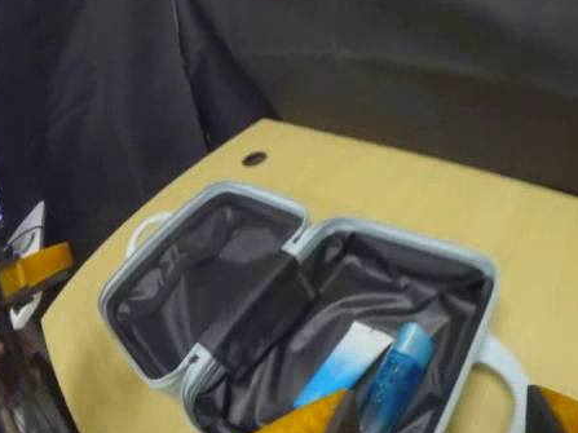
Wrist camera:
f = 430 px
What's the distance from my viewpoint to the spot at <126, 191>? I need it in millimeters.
996 mm.
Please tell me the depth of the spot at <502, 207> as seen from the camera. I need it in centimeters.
Estimated at 50.0 cm.
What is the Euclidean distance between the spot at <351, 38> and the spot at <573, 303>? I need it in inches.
Roughly 21.2 in.
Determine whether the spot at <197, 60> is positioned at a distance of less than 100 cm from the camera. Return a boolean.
true
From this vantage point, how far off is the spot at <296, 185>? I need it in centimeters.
The depth is 65.9 cm.
